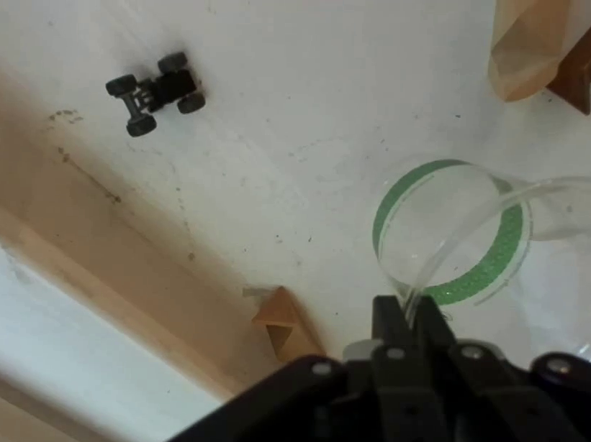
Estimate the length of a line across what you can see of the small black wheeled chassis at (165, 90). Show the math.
Real size ≈ 3.4 cm
Edges: (127, 108), (195, 77)
Apparent size = √((195 − 127)² + (108 − 77)²) = 75 px
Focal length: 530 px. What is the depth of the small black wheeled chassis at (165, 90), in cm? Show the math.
Depth = focal length × real size ÷ apparent size = 530 × 3.4 ÷ 75 = 24.0 cm
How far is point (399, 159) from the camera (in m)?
0.282
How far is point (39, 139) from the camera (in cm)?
25.4
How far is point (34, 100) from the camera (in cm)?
24.6
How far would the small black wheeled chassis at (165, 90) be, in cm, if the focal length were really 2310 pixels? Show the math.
Depth = focal length × real size ÷ apparent size = 2310 × 3.4 ÷ 75 = 104.7 cm
